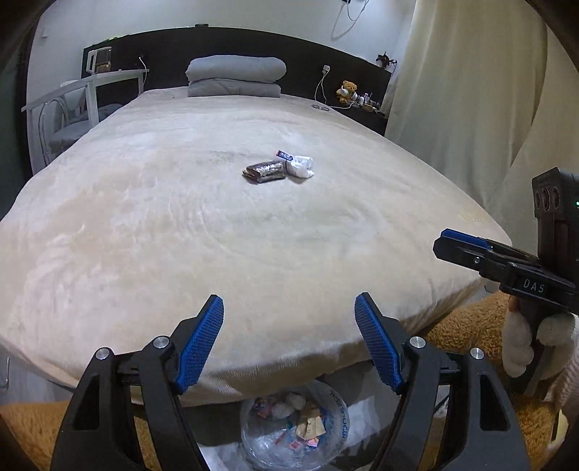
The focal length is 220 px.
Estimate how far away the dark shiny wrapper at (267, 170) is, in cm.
36.9
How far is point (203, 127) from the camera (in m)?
0.52
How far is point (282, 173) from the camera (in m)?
0.36
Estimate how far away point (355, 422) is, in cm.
47.7
